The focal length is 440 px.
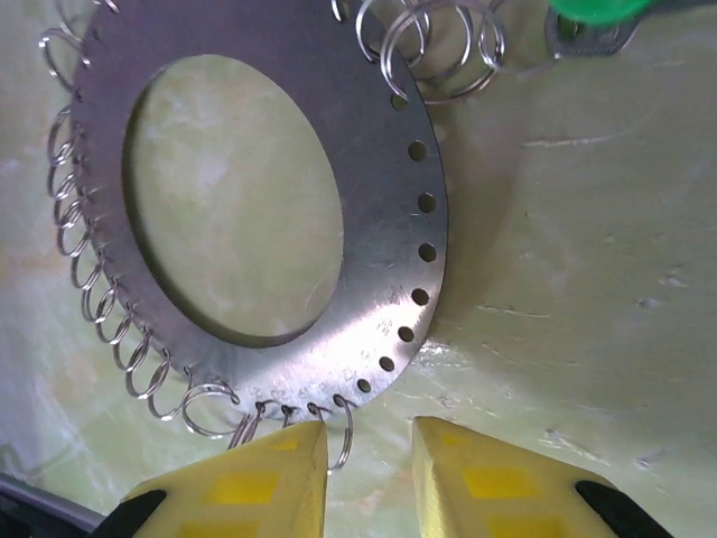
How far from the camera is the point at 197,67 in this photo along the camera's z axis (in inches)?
4.92

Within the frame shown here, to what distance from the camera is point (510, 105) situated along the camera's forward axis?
0.293 ft

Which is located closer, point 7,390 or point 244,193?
point 244,193

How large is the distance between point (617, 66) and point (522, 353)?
0.062 m

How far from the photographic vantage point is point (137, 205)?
0.155 metres

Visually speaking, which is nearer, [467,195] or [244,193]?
[467,195]

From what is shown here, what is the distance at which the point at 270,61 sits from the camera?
113 millimetres

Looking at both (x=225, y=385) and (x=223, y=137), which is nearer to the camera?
(x=223, y=137)

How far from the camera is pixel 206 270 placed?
0.147 meters

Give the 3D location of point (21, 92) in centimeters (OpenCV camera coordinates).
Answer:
(-13.3, -6.9, 16.9)

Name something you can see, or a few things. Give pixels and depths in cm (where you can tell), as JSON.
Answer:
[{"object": "worktop", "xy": [582, 291], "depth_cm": 9.3}, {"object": "green-headed key", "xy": [592, 11]}, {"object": "keyring", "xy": [388, 224]}]

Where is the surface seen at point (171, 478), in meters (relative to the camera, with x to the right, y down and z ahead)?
(-0.030, 0.033, 0.069)

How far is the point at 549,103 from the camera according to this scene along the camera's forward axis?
0.281ft

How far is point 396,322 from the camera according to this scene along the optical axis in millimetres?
116

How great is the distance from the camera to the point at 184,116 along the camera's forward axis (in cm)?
13.2

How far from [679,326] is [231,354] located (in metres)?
0.128

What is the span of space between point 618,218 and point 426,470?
0.061 metres

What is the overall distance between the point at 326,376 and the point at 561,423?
66 millimetres
